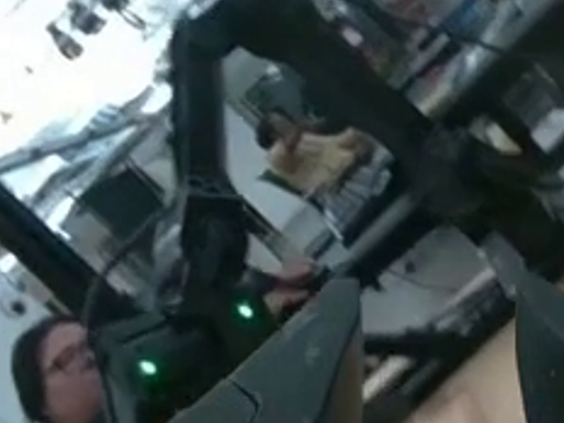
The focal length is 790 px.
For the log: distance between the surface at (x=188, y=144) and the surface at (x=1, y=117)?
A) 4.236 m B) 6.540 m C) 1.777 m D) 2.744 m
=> A
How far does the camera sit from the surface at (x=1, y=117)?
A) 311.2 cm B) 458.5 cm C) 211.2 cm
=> B
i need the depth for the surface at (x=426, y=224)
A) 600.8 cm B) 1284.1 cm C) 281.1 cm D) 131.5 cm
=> D
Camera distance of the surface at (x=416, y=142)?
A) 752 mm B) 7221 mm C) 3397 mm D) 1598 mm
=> A
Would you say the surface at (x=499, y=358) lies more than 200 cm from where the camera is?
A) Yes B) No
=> B
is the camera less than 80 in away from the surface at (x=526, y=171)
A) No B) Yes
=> B
